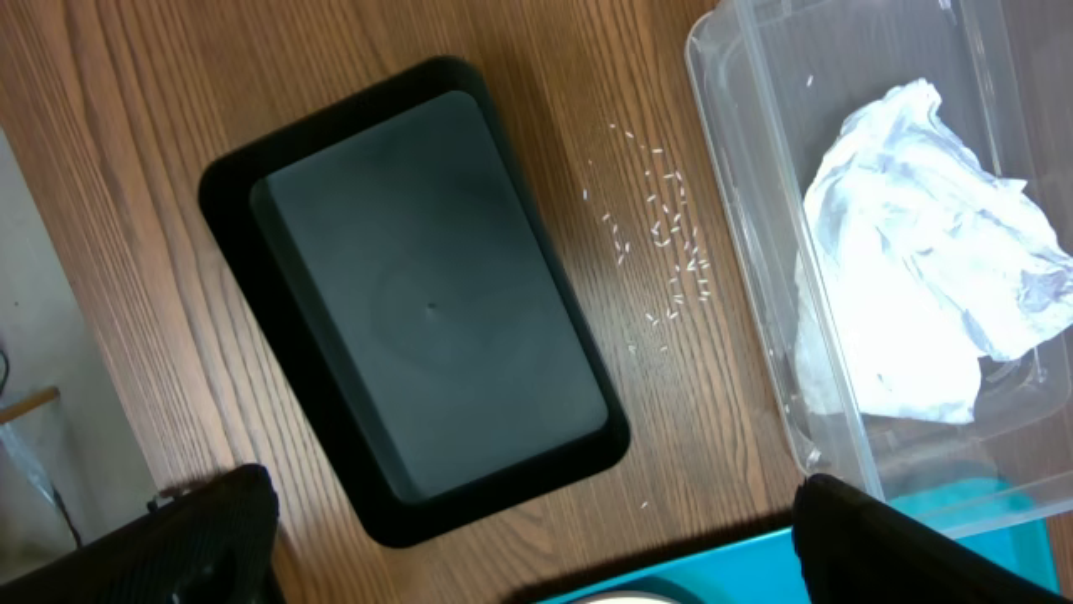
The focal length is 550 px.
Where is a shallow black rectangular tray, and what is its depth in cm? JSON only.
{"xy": [414, 500], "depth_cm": 39.3}
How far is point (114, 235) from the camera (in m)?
0.368
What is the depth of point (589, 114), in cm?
35.2
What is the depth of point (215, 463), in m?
0.392
